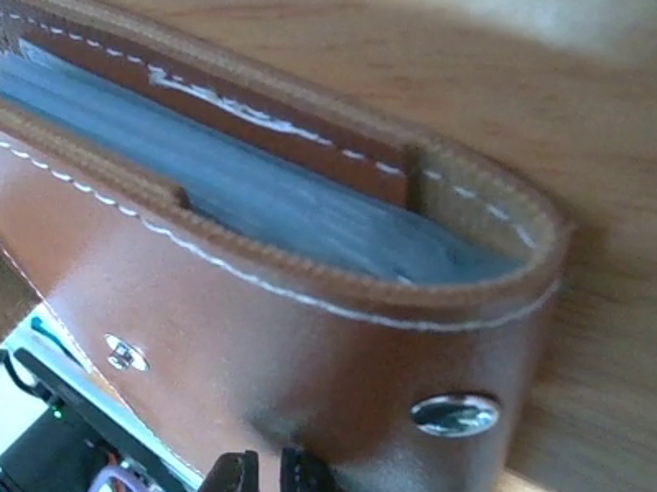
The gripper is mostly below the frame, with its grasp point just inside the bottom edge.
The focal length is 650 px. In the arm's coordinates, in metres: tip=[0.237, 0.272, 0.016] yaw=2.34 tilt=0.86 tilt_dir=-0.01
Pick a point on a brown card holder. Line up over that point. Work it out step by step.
Brown card holder: pixel (274, 348)
Spot straight below the gripper: (277, 473)
Error right in the picture ≈ -0.001 m
Error up in the picture ≈ 0.045 m
Picture right, in the arm's axes = (cos(yaw), sin(yaw)) = (cos(2.34), sin(2.34)) = (-0.696, 0.718)
Picture up, in the arm's axes = (-sin(yaw), cos(yaw)) = (-0.718, -0.696)
Move = error right * picture right + error up * picture up = -0.001 * (-0.696, 0.718) + 0.045 * (-0.718, -0.696) = (-0.032, -0.032) m
Target = tip + move = (0.237, 0.272) + (-0.032, -0.032) = (0.205, 0.240) m
Length of the move = sqrt((-0.032)^2 + (-0.032)^2) = 0.045 m
Already lined up (within 0.02 m)? 0.045 >= 0.02, so no
